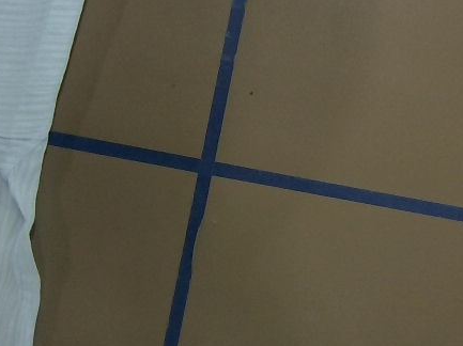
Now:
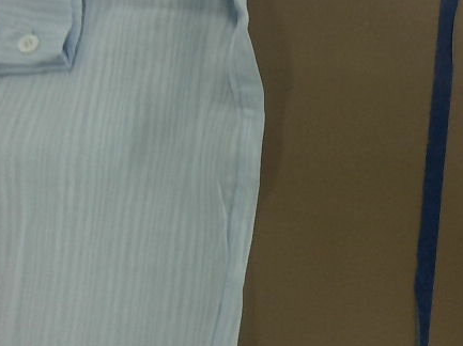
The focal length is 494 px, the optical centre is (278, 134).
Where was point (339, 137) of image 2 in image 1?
[101, 317]
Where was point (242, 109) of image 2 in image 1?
[22, 291]
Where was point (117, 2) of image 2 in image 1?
out of view
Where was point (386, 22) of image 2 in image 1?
[146, 230]
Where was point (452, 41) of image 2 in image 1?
[193, 250]
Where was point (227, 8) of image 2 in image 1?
[18, 206]
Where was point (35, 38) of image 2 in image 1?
out of view
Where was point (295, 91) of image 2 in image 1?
[70, 278]
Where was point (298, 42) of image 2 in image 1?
[76, 238]
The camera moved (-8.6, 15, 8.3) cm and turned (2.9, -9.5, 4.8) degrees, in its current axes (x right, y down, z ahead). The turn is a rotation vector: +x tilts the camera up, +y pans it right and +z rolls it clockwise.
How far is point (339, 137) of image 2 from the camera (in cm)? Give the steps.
Match in image 1: (101, 317)
Lens distortion: small
Corrected for the turn = (101, 317) rotated by (-2.9, 9.5, -4.8) degrees = (203, 348)
Disparity in y = 348 − 137 = 211 px
Pixels from centre = 348 − 134 = 214 px
Depth = (focal length × move down − pixels from centre × move ahead) ÷ disparity = (494 × 15 − 214 × 8.3) ÷ 211 = (7410 − 1776.2) ÷ 211 = 5633.8 ÷ 211 = 26.7 cm
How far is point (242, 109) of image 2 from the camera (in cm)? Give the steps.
Match in image 1: (22, 291)
Lens distortion: small
Corrected for the turn = (22, 291) rotated by (-2.9, 9.5, -4.8) degrees = (129, 324)
Disparity in y = 324 − 109 = 215 px
Pixels from centre = 324 − 134 = 190 px
Depth = (focal length × move down − pixels from centre × move ahead) ÷ disparity = (494 × 15 − 190 × 8.3) ÷ 215 = (7410 − 1577) ÷ 215 = 5833 ÷ 215 = 27.1 cm
